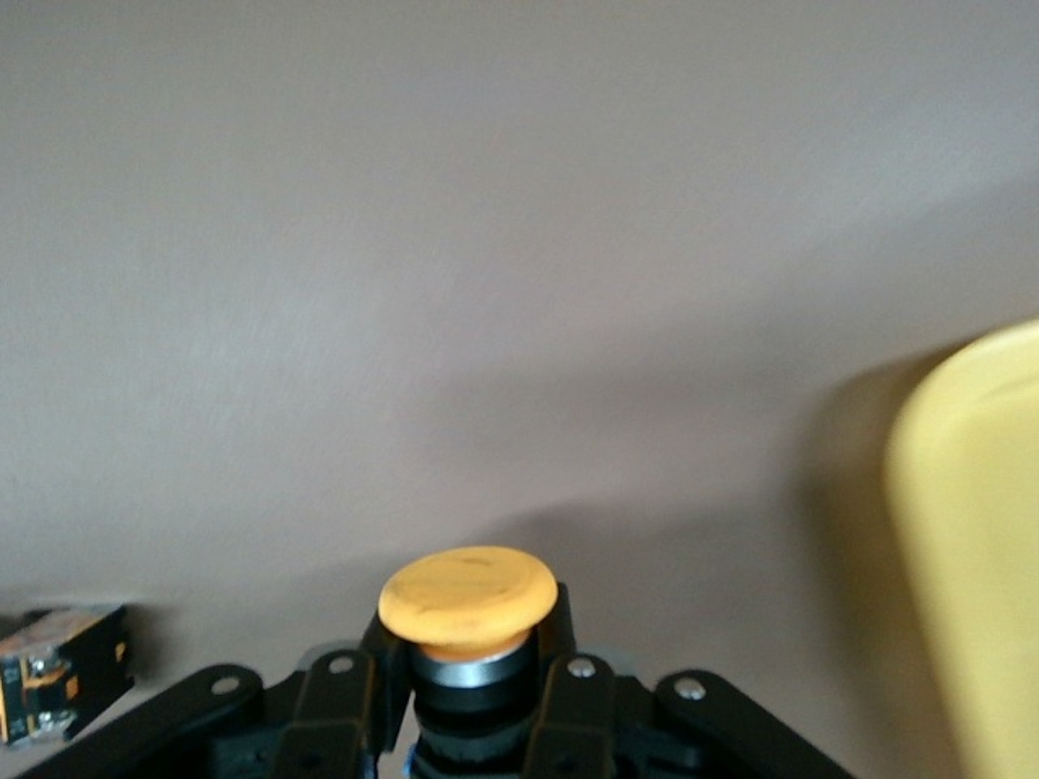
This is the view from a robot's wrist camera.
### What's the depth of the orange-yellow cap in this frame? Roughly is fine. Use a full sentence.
The range from the camera to the orange-yellow cap is 135 mm.

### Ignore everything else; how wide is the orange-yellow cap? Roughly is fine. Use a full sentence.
The orange-yellow cap is approximately 39 mm in width.

